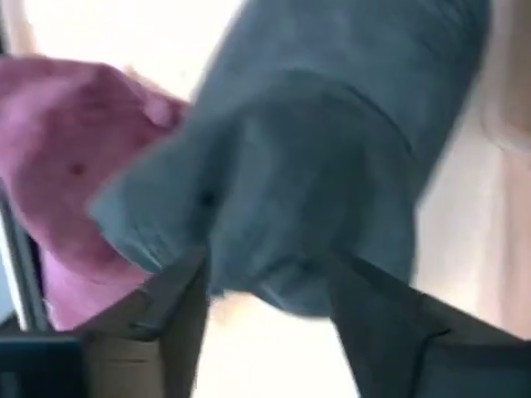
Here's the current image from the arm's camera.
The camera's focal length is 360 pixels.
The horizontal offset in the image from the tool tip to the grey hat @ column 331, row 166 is 2.9 centimetres to the right.
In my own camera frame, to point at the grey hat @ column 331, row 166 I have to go up.
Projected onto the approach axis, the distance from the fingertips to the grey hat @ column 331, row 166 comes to 6.2 centimetres.
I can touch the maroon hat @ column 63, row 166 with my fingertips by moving 12.3 centimetres to the left, 0.0 centimetres up and 12.0 centimetres forward.
